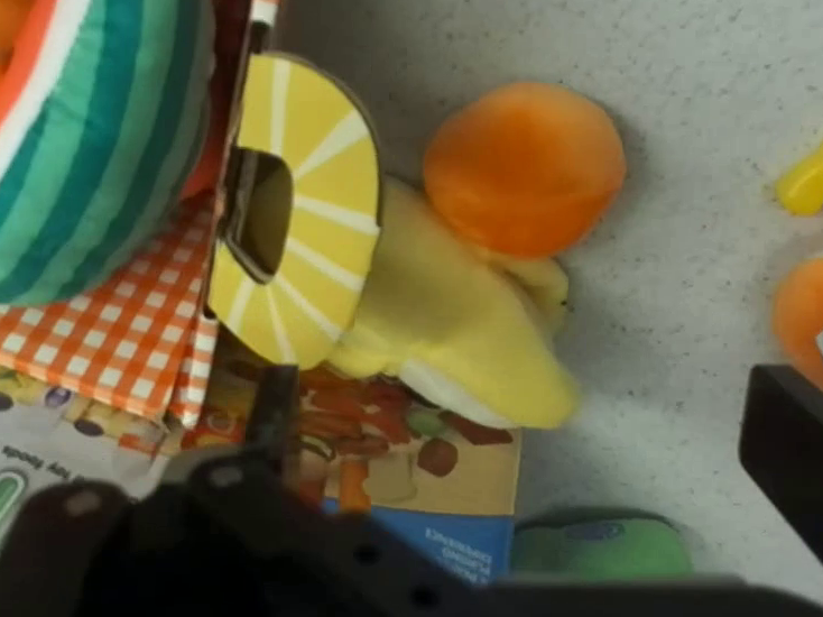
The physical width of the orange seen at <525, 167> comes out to 55 millimetres.
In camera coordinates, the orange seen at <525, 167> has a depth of 240 millimetres.
